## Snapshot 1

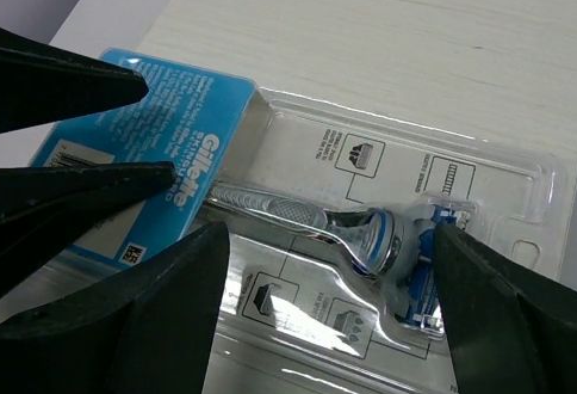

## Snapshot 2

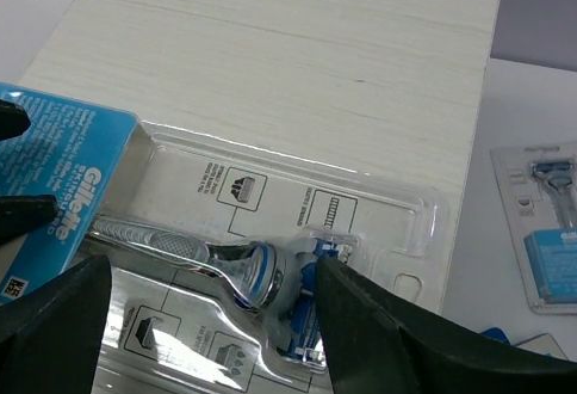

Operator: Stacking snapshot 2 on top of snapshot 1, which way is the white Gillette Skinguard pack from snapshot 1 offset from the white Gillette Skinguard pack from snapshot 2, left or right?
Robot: Right
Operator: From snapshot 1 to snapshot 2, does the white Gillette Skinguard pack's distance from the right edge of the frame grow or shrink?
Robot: Grow
